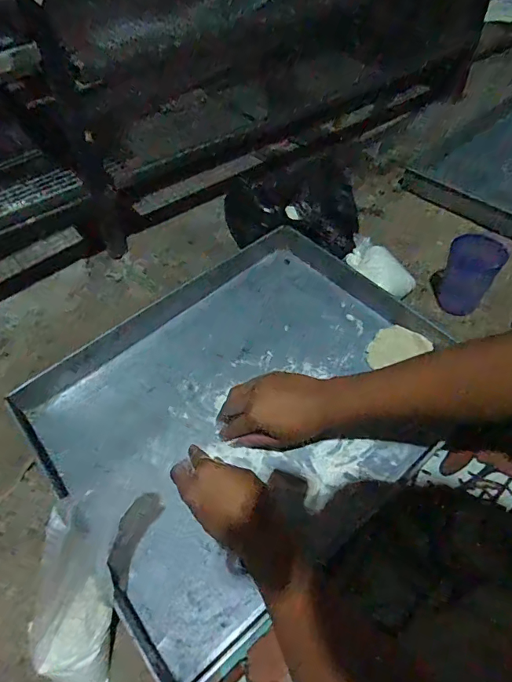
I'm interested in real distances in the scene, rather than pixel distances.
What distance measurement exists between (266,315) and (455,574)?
1.374ft

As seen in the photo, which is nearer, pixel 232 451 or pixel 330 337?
pixel 232 451

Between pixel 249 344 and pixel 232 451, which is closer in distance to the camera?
pixel 232 451

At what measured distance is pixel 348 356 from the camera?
65.0 cm

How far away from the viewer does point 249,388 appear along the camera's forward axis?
20.68 inches

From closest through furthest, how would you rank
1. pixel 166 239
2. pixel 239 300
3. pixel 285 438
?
pixel 285 438, pixel 239 300, pixel 166 239

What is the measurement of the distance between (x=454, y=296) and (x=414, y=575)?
1.494ft

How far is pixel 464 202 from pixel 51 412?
77.1cm

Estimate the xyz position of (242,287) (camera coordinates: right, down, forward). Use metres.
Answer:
(-0.023, -0.090, 0.742)

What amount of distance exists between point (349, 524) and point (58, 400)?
16.46 inches

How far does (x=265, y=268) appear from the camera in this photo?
75.6 centimetres

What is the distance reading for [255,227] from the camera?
2.496ft

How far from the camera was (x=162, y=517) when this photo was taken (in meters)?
0.519

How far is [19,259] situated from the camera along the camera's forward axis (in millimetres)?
810

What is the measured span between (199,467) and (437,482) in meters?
0.282

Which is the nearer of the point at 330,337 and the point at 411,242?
the point at 330,337

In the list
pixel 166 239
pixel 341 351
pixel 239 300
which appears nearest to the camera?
pixel 341 351

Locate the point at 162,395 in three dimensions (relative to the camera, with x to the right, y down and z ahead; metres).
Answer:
(-0.133, 0.077, 0.626)

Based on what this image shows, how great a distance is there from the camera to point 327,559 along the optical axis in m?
0.459

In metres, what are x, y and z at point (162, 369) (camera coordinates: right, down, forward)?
(-0.136, 0.041, 0.648)

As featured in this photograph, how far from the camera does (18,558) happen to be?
509mm

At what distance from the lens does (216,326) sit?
0.690 meters

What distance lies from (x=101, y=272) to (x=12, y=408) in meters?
0.303
